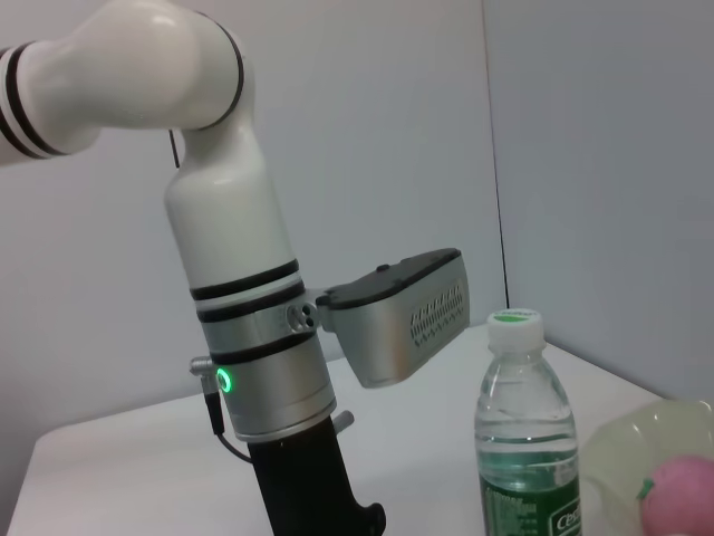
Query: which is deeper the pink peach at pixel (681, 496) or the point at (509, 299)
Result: It would be the point at (509, 299).
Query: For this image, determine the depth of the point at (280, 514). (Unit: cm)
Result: Somewhere near 36 cm.
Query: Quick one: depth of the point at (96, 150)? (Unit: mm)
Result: The point at (96, 150) sits about 749 mm away.
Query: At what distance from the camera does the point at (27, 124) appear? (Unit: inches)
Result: It's roughly 13 in from the lens.
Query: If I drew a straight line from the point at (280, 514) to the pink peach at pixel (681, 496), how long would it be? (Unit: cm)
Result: Estimated: 25 cm.
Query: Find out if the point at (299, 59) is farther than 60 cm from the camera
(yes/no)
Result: yes
